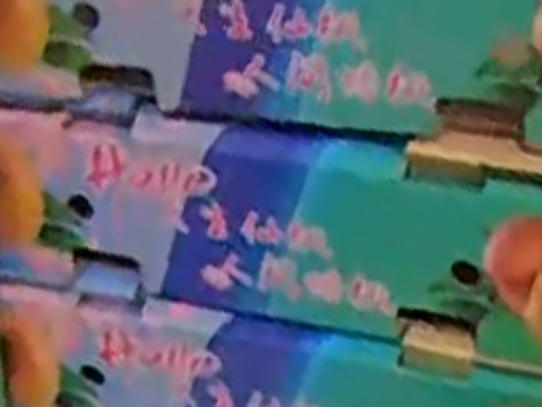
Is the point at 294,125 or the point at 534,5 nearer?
the point at 534,5

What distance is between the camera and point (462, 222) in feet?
1.963

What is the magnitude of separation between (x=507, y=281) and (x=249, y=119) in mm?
140

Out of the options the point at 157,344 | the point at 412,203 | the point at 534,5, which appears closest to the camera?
the point at 534,5

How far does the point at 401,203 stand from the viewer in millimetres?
609

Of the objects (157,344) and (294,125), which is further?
(157,344)

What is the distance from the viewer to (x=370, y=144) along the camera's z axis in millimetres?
602

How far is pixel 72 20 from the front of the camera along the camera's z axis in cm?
62.8

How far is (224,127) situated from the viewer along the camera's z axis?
2.059 ft

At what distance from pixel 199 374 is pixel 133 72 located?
0.163m

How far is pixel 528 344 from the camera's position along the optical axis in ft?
2.015

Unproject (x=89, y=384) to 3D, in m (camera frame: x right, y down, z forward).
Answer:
(-0.096, 0.096, 0.725)

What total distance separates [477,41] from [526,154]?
2.18 inches

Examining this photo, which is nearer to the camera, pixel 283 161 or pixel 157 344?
pixel 283 161

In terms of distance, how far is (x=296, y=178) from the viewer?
0.626 m

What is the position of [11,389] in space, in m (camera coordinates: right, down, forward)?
(-0.140, 0.100, 0.742)

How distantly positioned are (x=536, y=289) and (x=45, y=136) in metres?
0.249

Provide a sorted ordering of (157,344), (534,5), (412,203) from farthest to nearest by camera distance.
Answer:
(157,344), (412,203), (534,5)

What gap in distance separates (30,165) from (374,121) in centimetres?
18.2

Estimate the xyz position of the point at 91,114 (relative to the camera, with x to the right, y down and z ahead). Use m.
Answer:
(-0.086, -0.043, 0.651)

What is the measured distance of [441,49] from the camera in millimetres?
569

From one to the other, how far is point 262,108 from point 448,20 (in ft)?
0.327

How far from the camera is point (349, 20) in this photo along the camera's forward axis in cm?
57.1
